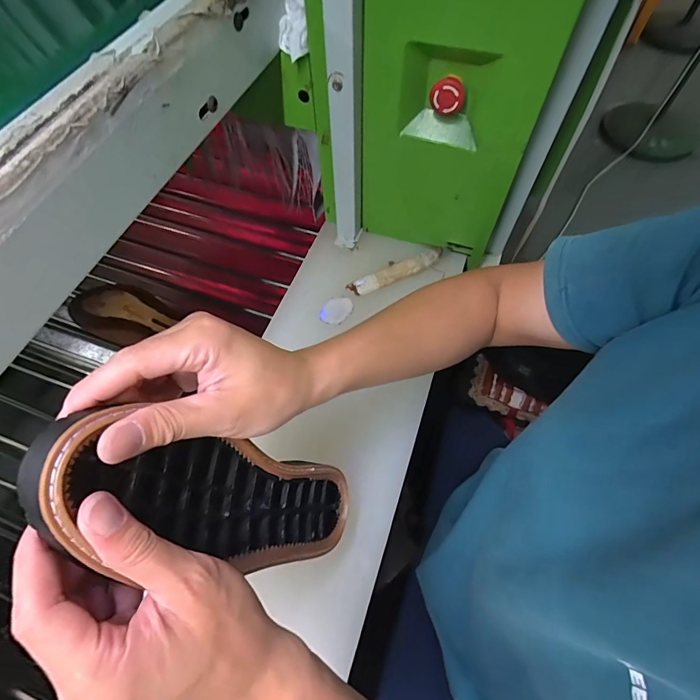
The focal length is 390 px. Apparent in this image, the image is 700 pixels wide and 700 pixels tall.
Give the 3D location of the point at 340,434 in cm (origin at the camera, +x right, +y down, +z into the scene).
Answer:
(-1.0, 9.0, 42.1)

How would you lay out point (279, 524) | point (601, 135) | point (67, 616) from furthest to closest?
1. point (601, 135)
2. point (279, 524)
3. point (67, 616)

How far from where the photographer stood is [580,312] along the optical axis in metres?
0.308

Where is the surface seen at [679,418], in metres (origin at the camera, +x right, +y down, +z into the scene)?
(0.193, 0.040, 0.230)

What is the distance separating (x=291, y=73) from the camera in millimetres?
459

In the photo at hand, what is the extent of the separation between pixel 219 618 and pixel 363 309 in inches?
16.36

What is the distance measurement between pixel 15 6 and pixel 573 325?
82.4 centimetres

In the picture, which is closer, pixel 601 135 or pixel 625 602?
pixel 625 602

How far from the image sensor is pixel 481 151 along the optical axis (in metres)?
0.475

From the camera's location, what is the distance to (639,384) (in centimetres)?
25.8

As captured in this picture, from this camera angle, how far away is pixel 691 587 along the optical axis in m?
0.190

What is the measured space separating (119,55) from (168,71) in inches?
1.33

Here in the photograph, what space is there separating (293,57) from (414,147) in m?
0.172

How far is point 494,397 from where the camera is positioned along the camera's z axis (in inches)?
29.75

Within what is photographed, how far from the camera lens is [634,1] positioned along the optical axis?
38.6cm

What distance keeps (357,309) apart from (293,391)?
31.0 centimetres

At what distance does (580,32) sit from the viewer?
361 millimetres

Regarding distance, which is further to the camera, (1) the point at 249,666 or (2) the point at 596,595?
(2) the point at 596,595

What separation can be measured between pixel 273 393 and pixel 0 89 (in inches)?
34.19

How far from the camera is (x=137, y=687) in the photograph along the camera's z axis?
0.177 m

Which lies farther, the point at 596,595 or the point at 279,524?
the point at 279,524

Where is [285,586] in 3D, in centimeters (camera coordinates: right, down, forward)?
(-6.1, 22.5, 37.4)

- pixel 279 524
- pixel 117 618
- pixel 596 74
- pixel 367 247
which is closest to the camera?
pixel 117 618
